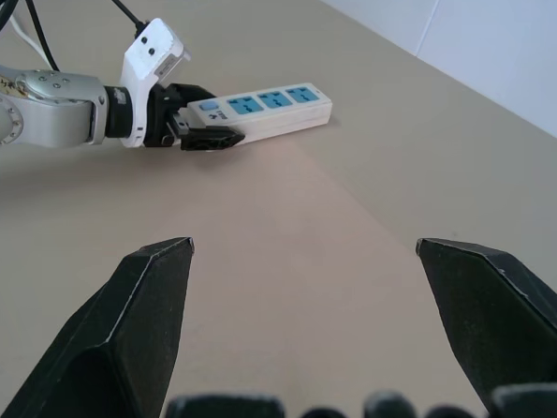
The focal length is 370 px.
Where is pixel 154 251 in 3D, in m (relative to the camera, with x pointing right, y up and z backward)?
(-0.027, -0.009, -0.079)

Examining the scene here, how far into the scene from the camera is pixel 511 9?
49.6cm

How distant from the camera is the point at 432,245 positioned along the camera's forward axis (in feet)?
0.310

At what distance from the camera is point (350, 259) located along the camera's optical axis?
328mm

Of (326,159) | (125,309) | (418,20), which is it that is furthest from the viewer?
(418,20)

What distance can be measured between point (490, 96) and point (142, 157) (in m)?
0.500

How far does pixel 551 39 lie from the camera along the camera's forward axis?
0.472 meters

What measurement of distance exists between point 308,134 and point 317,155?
0.038m

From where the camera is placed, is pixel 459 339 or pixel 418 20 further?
pixel 418 20

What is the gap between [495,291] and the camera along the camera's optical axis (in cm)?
7.1

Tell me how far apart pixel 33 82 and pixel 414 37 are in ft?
1.843

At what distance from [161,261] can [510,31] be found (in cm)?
60.3

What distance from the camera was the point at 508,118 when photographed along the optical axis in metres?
0.556

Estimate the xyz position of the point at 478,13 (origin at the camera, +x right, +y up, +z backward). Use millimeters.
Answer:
(288, 280, -529)

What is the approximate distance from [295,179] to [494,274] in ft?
1.056

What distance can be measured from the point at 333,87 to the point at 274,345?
0.393 m

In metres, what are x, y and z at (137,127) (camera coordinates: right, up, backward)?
(-0.128, 0.073, -0.333)

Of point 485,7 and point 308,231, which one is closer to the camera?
point 308,231

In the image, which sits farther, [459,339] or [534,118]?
[534,118]

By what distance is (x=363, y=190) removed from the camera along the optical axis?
39.1 centimetres

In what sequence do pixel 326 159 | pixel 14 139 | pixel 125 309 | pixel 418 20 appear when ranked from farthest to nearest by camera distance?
pixel 418 20
pixel 326 159
pixel 14 139
pixel 125 309

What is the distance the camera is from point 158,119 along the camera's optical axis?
0.341 metres

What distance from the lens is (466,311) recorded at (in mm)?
80
